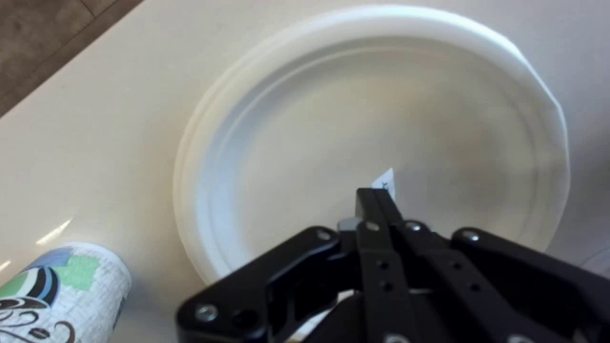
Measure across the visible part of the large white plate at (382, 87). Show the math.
Actual span ≈ 19.8 cm
Edge pixels: (178, 155), (562, 117)
Apparent span = √((562 − 178)² + (155 − 117)²) = 386 px
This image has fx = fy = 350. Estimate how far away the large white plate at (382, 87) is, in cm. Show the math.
Depth = focal length × actual span ÷ apparent span = 350 × 19.8 ÷ 386 = 18.0 cm
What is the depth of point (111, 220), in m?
0.218
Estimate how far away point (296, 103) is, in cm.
18.7
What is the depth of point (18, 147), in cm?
19.7
